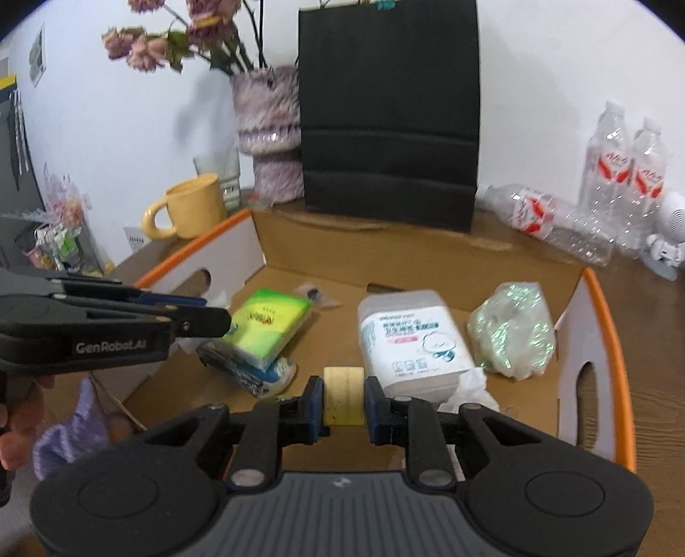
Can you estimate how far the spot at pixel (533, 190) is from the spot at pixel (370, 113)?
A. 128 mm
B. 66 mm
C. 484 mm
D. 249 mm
D.
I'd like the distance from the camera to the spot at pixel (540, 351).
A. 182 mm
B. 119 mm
A.
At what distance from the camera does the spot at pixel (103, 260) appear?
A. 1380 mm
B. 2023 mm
A.
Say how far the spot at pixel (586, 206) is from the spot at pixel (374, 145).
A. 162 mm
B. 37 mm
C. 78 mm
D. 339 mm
D.
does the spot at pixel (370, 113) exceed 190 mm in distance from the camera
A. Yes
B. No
A.
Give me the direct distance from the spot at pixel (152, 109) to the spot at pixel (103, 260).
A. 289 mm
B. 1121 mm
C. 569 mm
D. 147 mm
B.
